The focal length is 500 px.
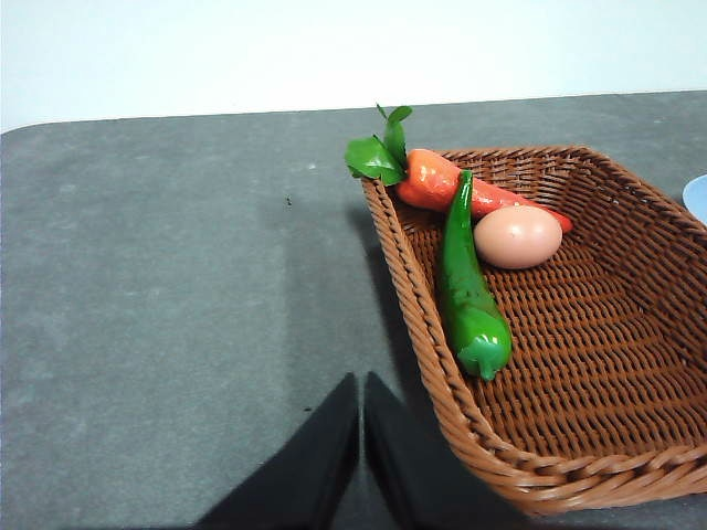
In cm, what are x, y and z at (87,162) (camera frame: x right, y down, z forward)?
(-30.7, -11.5, 56.5)

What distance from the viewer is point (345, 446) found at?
9.5cm

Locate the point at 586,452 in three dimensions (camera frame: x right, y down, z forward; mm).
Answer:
(104, 87, 235)

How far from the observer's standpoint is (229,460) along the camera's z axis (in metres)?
0.245

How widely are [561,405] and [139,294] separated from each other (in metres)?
0.283

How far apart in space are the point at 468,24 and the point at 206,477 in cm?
68.8

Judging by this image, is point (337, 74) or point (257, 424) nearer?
point (257, 424)

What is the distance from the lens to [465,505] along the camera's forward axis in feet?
0.229

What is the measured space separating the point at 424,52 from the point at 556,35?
20.0 cm

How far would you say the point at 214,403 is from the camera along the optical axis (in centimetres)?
27.4

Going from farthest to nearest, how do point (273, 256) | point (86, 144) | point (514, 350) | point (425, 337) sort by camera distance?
point (86, 144) → point (273, 256) → point (514, 350) → point (425, 337)

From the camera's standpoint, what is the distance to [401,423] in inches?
3.69

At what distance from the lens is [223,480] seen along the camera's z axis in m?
0.236

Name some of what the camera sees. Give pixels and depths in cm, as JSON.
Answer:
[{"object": "green pepper", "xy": [471, 294], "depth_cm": 28.2}, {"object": "basket", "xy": [619, 364], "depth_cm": 28.3}, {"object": "pinkish-tan egg", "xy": [517, 235], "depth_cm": 33.6}, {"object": "red-orange carrot", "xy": [442, 181], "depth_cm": 36.7}]

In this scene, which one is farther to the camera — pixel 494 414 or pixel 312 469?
pixel 494 414

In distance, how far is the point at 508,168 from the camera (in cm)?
41.8

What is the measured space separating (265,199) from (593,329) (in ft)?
1.027

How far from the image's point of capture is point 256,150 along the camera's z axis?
0.597m
